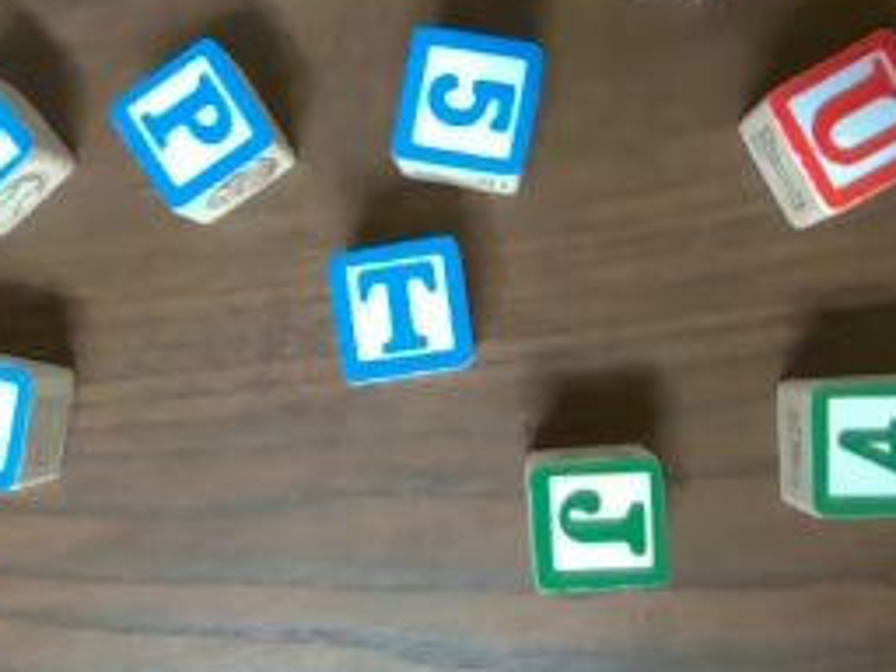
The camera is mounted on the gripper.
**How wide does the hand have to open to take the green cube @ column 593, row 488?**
It's about 3.0 centimetres across.

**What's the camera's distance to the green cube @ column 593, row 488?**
25.9 centimetres.

